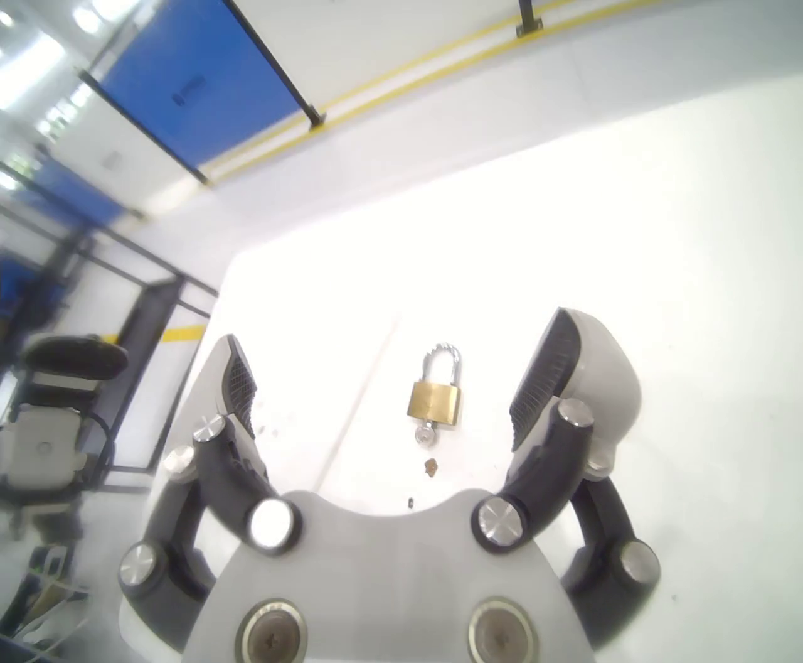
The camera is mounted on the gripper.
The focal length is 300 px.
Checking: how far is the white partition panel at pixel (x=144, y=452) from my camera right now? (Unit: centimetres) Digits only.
157.9
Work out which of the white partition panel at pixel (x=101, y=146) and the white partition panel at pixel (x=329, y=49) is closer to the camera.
white partition panel at pixel (x=329, y=49)
